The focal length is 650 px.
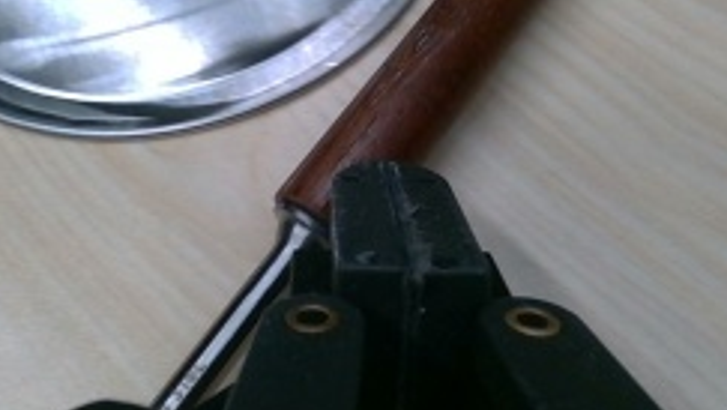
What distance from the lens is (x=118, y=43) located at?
5.52 inches

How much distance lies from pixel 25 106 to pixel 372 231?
96 mm

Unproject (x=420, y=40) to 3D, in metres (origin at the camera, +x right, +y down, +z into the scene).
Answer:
(0.010, -0.031, 0.120)

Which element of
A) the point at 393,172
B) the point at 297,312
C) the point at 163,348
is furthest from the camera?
the point at 163,348

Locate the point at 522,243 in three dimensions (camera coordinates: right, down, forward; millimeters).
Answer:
(30, 7, 126)

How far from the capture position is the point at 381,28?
0.469ft

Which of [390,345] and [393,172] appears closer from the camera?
[390,345]

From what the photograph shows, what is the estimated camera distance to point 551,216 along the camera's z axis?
128 millimetres

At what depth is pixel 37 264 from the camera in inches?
4.90

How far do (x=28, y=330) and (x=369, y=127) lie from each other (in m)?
0.075

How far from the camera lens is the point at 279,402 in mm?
58

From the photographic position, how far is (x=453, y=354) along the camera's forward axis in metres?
0.075

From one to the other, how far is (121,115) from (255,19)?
36 millimetres

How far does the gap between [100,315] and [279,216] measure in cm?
3.9

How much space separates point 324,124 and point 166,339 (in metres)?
0.053

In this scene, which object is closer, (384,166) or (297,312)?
(297,312)

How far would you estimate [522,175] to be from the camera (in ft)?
0.432

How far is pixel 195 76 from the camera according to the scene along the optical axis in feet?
0.451

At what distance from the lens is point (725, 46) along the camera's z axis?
0.143 metres

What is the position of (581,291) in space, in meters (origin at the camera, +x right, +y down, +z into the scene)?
(0.040, 0.016, 0.123)

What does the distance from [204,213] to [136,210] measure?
0.046ft

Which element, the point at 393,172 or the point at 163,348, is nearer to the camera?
the point at 393,172

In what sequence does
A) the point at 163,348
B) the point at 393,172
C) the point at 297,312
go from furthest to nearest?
1. the point at 163,348
2. the point at 393,172
3. the point at 297,312
